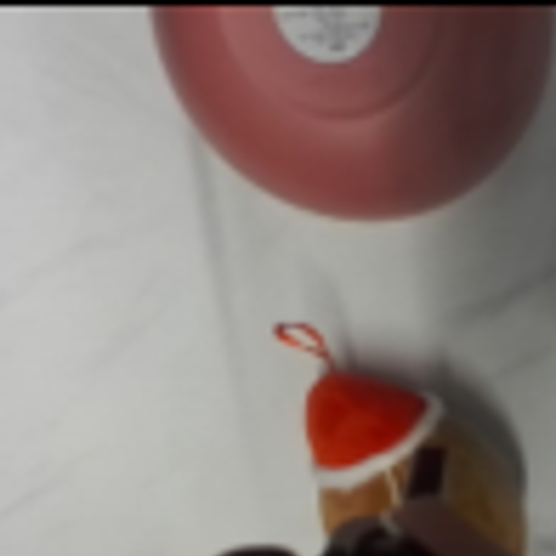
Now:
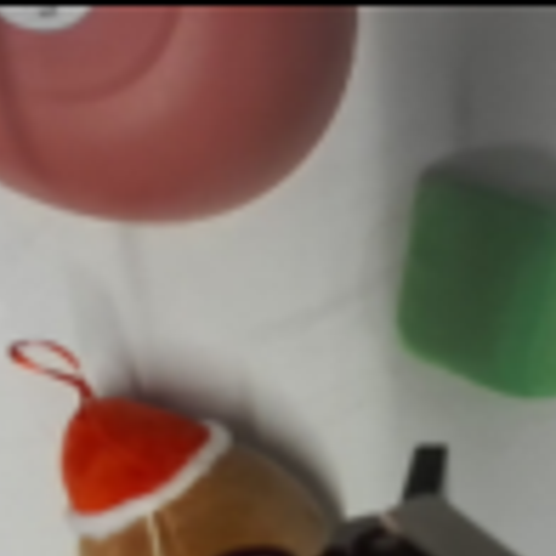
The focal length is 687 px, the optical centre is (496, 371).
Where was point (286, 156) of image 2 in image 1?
[496, 157]
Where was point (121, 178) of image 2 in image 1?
[372, 182]
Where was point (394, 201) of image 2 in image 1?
out of view
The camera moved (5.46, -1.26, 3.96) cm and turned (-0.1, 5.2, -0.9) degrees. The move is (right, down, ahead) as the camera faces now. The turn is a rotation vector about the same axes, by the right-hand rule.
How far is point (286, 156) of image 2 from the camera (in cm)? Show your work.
In image 1: (496, 157)
Lens distortion: small
Corrected for the turn = (496, 157) rotated by (0.1, -5.2, 0.9) degrees = (437, 154)
Parallax in x = 437 - 286 = 151 px
Pixels from centre = 437 - 496 = -59 px
Depth = (focal length * move right - pixels from centre * move ahead) / parallax = (687 * 5.46 - (-59) * 3.96) / 151 = (3751.02 - (-233.64)) / 151 = 3984.66 / 151 = 26.4 cm
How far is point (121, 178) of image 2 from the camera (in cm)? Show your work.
In image 1: (372, 182)
Lens distortion: small
Corrected for the turn = (372, 182) rotated by (0.1, -5.2, 0.9) degrees = (309, 174)
Parallax in x = 309 - 121 = 188 px
Pixels from centre = 309 - 496 = -187 px
Depth = (focal length * move right - pixels from centre * move ahead) / parallax = (687 * 5.46 - (-187) * 3.96) / 188 = (3751.02 - (-740.52)) / 188 = 4491.54 / 188 = 23.9 cm
